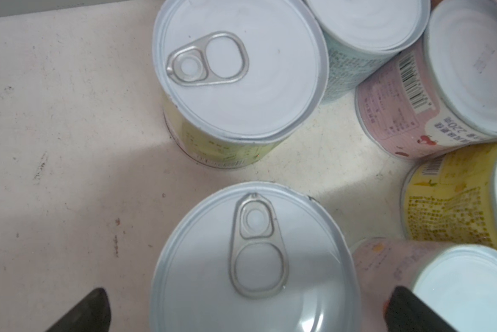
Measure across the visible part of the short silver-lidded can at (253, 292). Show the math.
Physical size ~ 7.4 cm
Edge pixels: (151, 292), (358, 292)
Size in the image = 358 - 151 = 207 px
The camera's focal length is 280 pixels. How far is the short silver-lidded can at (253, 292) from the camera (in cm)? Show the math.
Depth = focal length * physical size / size in the image = 280 * 7.4 / 207 = 10.0 cm
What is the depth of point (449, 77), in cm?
14.0
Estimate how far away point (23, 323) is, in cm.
13.2
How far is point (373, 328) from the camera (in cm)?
12.1
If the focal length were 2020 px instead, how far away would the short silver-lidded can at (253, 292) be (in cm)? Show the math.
Depth = focal length * physical size / size in the image = 2020 * 7.4 / 207 = 72.2 cm
